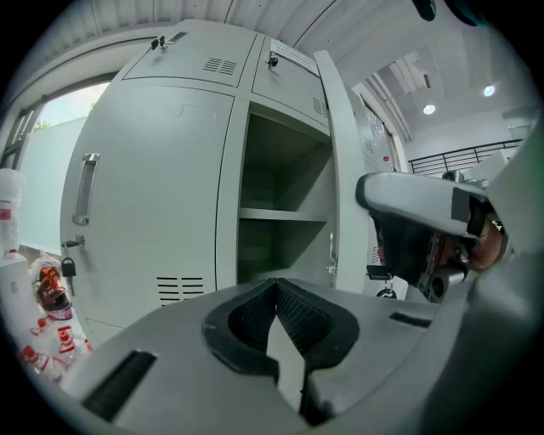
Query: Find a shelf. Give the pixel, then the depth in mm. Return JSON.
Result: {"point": [281, 214], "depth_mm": 269}
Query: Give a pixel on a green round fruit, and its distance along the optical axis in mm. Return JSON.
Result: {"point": null, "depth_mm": null}
